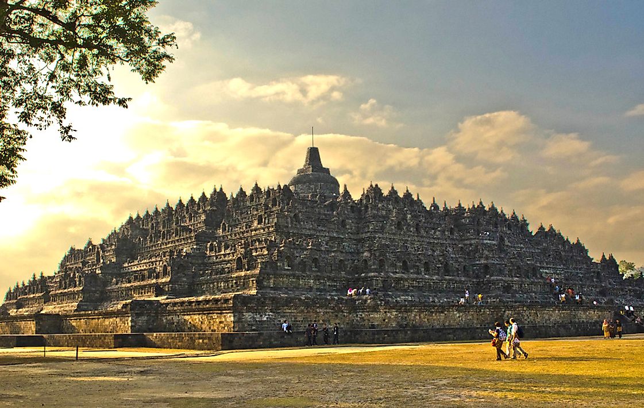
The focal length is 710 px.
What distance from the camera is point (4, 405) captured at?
17.3m

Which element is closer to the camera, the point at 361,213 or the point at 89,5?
the point at 89,5

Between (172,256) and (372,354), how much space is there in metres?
40.3

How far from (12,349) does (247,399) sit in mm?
38951

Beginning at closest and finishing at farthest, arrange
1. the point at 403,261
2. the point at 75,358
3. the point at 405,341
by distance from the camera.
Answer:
the point at 75,358
the point at 405,341
the point at 403,261

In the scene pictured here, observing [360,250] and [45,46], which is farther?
[360,250]

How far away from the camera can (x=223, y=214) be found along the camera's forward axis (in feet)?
255

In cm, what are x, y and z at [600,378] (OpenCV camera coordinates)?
(807, 506, 2047)

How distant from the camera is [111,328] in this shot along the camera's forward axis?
5656cm

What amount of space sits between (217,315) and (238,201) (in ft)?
93.1

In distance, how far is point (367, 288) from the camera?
209ft

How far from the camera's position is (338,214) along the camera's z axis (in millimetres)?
72250

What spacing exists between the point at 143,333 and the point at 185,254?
2090 centimetres

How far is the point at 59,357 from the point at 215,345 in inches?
343

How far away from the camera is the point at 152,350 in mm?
43562

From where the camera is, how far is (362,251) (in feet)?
230

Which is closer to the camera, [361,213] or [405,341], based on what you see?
[405,341]

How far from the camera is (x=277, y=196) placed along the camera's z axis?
225ft

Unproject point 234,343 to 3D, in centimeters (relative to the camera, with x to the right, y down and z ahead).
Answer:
(-519, 823, 4166)

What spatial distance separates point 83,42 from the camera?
25.8 m

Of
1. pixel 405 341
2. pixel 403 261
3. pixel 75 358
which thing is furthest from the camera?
pixel 403 261

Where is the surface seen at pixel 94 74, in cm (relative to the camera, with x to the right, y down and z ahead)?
(-913, -520, 2831)

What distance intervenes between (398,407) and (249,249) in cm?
4712
